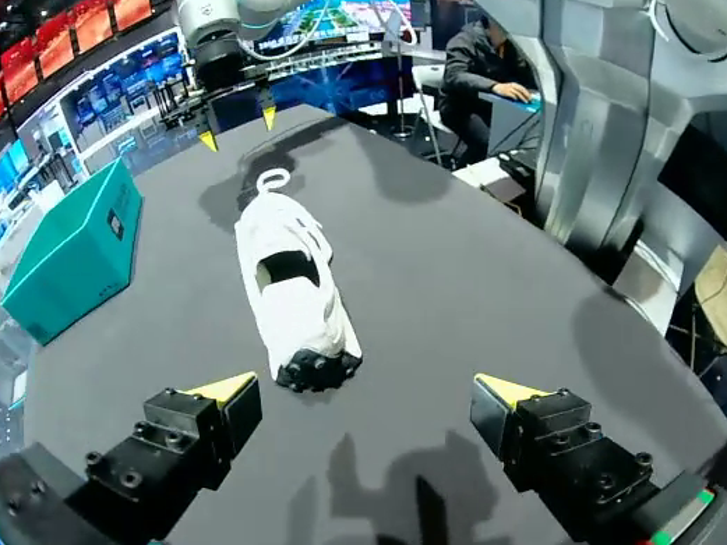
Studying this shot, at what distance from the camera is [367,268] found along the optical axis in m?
0.370

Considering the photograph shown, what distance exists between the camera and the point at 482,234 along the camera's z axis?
15.45 inches

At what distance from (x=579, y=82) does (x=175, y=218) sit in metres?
0.865

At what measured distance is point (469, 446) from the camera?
0.700ft

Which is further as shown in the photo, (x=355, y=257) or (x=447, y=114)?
(x=447, y=114)

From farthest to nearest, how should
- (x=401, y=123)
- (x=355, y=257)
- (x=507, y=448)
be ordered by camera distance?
(x=401, y=123), (x=355, y=257), (x=507, y=448)

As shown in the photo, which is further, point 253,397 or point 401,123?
point 401,123

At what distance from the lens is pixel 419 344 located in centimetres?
29.1

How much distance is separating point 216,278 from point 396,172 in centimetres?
36.2

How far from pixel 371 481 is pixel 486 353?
0.549 ft

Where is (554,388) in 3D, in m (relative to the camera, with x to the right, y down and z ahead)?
(0.190, 0.117, 0.234)

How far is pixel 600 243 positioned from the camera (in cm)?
58.5

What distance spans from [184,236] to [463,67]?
1.385 metres

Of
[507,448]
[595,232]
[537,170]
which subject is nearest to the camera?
[507,448]

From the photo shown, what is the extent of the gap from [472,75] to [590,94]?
88.5 centimetres

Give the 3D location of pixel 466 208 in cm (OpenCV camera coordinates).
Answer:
(16.1, -10.1, 43.6)

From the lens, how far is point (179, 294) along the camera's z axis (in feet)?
1.213

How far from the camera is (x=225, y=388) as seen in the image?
8.6cm

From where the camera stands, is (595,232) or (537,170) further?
(537,170)

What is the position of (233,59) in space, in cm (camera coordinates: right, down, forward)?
(-17.9, -28.4, 29.1)

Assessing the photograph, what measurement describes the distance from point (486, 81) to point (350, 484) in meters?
1.412

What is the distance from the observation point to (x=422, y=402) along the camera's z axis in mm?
249

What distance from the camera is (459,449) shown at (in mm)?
213
